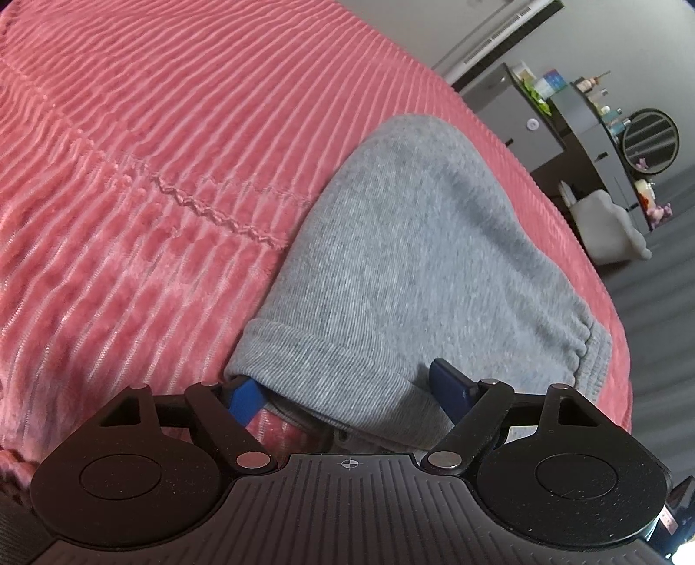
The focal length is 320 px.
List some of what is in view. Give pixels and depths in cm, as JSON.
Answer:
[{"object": "pink ribbed bedspread", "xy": [130, 174], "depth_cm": 13.9}, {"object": "grey sweatpants", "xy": [408, 260], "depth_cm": 18.2}]

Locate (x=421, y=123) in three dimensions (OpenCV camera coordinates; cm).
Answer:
(5.2, -11.9, 21.0)

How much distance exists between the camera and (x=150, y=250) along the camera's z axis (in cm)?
13.8

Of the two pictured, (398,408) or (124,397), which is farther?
(398,408)

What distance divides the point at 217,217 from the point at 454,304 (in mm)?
151

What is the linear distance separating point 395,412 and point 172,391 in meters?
0.10

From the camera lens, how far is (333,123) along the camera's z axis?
239 millimetres

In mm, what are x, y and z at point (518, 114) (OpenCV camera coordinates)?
(703, -717, 1068)

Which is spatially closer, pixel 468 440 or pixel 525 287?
pixel 468 440

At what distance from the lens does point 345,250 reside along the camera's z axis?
0.16m

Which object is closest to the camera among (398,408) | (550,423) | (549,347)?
(550,423)

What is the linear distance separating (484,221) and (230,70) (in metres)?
0.23

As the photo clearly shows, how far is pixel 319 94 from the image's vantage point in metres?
0.24

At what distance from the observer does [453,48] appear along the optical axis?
1231mm

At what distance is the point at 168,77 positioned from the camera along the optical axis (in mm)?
168

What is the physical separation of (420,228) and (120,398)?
0.578ft

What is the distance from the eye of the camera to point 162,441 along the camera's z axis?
2.38 inches

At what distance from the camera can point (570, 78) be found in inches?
41.33
